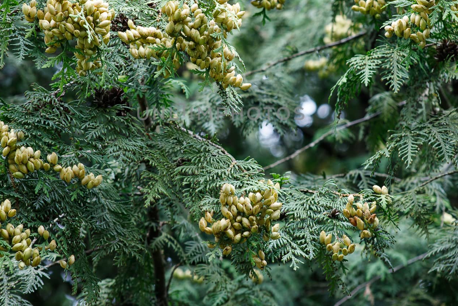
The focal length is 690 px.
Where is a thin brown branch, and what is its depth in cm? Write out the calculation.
Location: (307, 52)
Opposite edges: (245, 74), (366, 32)
Size in the image = sqrt((366 - 245)**2 + (74 - 32)**2) = 128 px
Physical size ~ 8.5 cm
Depth = focal length * physical size / size in the image = 690 * 8.5 / 128 = 45.8 cm
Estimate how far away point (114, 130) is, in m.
0.34
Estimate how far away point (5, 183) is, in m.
0.31
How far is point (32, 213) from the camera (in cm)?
30.7
